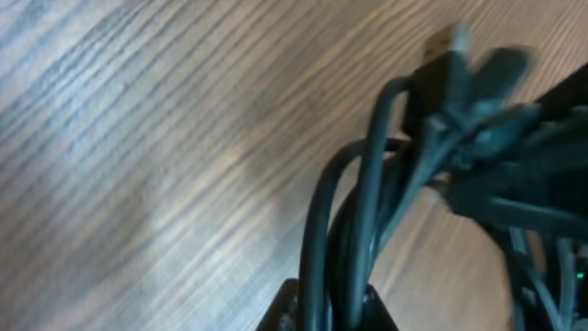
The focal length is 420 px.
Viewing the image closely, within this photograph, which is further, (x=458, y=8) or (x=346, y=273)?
(x=458, y=8)

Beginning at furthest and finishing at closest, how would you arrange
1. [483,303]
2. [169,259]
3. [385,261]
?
[483,303] → [385,261] → [169,259]

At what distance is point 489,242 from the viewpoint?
411 mm

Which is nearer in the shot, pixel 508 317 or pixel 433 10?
pixel 433 10

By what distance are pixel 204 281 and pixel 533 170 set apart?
0.202 meters

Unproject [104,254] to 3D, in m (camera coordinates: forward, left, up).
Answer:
(0.234, 0.100, -0.047)

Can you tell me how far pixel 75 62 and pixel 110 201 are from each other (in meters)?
0.073

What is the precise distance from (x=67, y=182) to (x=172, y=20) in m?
0.105

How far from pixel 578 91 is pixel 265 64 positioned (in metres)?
0.194

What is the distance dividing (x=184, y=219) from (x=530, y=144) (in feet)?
0.640

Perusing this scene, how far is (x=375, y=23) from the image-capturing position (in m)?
0.324

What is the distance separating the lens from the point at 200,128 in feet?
0.845

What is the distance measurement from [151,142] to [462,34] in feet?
0.966

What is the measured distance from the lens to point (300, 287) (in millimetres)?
87

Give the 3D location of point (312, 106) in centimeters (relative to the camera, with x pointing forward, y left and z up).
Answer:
(29.7, -1.3, 4.2)

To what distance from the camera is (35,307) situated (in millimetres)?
220

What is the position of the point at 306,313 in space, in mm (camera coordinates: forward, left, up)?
(84, -3, -29)

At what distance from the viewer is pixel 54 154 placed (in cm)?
22.1

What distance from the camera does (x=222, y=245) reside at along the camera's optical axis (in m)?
0.268

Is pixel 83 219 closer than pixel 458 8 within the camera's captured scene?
Yes

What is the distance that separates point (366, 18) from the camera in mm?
319

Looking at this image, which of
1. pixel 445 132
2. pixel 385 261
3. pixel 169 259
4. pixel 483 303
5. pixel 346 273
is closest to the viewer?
pixel 346 273

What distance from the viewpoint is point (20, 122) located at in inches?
8.39
